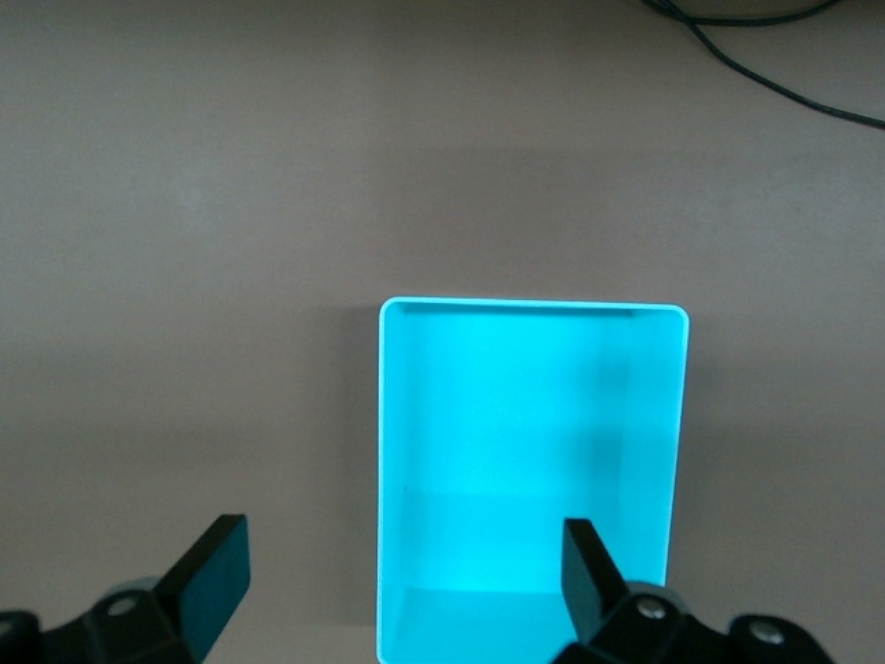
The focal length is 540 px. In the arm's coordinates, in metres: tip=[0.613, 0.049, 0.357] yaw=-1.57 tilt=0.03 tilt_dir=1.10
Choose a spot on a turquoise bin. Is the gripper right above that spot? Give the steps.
Turquoise bin: at (530, 414)
Where the gripper would land: (439, 357)
Offset right in the picture ≈ 0.088 m
Offset up in the picture ≈ -0.058 m
Picture right, in the arm's axes = (cos(yaw), sin(yaw)) = (cos(-1.57), sin(-1.57)) = (0.001, -1.000)
Picture up, in the arm's axes = (-sin(yaw), cos(yaw)) = (1.000, 0.001)
Move = offset right · picture right + offset up · picture up = 0.088 · (0.001, -1.000) + (-0.058) · (1.000, 0.001) = (-0.058, -0.088) m
Goal = tip + move = (0.613, 0.049) + (-0.058, -0.088) = (0.555, -0.039) m
Distance to move = √((-0.058)² + (-0.088)²) = 0.105 m
Lined up (within 0.02 m)? 0.105 ≥ 0.02, so no
